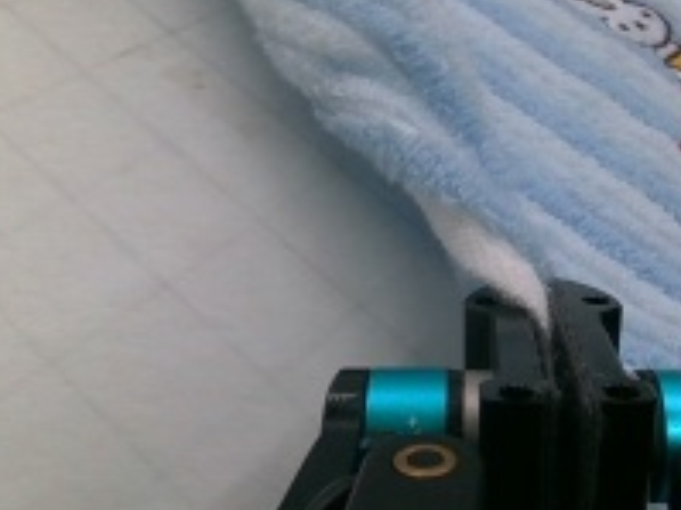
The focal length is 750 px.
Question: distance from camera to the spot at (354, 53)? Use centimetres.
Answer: Approximately 13.1 cm.

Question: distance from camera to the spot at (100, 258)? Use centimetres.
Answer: Approximately 12.6 cm.

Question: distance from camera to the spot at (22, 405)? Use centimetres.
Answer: Approximately 11.0 cm.

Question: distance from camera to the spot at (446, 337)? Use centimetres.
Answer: Approximately 11.1 cm.

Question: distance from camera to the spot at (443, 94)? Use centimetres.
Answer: Approximately 13.3 cm.

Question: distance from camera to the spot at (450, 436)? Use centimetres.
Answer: Approximately 7.2 cm.

